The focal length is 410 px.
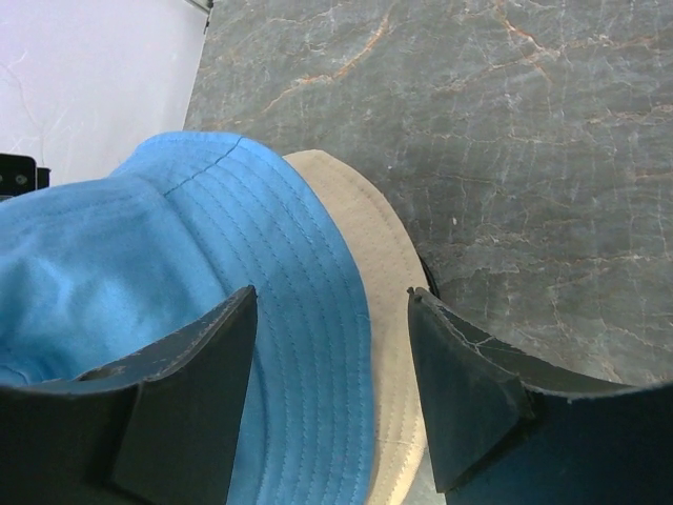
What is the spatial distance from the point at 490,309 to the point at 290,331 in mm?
181

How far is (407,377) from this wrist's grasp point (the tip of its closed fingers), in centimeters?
5.5

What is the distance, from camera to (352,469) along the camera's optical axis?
15.9 cm

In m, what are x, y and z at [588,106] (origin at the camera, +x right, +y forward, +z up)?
(0.162, 0.260, 0.094)

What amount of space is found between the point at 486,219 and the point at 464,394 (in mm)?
231

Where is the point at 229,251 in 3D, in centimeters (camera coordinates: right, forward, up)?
(-4.1, 15.6, 0.1)

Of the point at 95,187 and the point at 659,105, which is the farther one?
the point at 659,105

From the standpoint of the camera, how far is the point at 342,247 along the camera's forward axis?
165mm

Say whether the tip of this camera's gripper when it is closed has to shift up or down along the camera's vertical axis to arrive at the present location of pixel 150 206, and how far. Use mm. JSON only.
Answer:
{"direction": "up", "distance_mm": 35}

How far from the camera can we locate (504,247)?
0.936ft

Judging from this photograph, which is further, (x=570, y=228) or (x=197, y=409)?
(x=570, y=228)

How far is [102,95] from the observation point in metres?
0.594

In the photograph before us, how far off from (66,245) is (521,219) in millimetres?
261

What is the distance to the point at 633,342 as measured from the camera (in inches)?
9.11

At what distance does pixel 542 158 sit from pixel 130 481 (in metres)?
0.290

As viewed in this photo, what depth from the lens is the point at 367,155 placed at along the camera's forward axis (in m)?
0.375

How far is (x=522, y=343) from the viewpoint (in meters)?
0.270

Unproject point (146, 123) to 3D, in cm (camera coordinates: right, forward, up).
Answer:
(-30.0, 64.4, 20.6)

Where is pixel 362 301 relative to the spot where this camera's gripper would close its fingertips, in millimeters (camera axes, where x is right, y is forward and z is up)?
(12, 16, -2)

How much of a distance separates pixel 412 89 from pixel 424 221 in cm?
11.6

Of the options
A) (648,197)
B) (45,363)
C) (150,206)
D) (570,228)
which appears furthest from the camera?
(570,228)

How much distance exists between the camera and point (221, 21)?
57.4 centimetres

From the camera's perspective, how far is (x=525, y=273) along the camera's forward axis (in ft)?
0.899

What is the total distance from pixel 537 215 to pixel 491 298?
0.210 feet

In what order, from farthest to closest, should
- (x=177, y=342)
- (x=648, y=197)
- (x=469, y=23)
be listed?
(x=469, y=23), (x=648, y=197), (x=177, y=342)

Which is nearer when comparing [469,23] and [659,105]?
[659,105]

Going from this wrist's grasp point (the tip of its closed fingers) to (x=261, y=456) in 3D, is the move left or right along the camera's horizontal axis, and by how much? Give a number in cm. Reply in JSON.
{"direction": "left", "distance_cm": 2.5}
